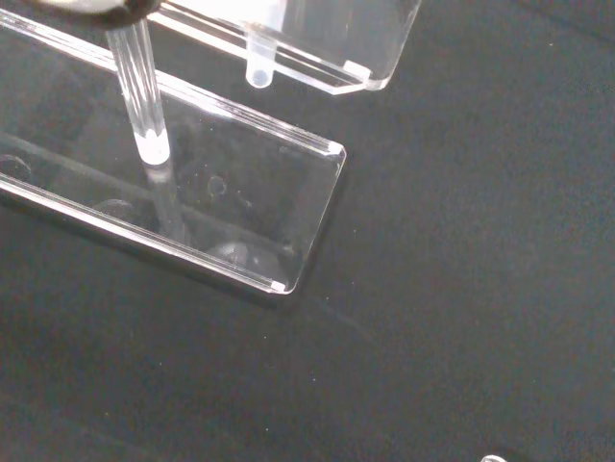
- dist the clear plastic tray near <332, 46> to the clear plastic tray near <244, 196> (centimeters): 18.6
